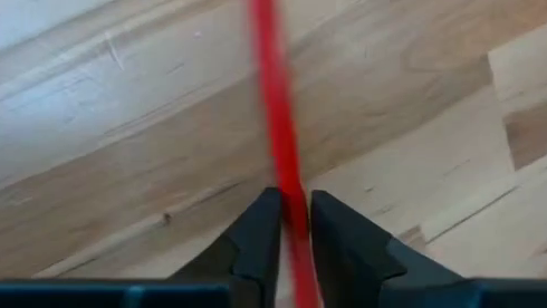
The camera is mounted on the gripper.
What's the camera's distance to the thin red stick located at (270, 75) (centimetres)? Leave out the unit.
9.2

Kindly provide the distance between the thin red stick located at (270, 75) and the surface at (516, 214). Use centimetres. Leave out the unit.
9.6

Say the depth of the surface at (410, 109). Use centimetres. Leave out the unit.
10.5

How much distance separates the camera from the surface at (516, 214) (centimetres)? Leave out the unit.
12.2

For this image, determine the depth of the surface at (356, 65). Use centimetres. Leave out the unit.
9.8

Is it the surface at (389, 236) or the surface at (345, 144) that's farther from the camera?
surface at (345, 144)

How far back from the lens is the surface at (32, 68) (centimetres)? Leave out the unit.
8.3

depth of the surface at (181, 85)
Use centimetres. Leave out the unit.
9.1

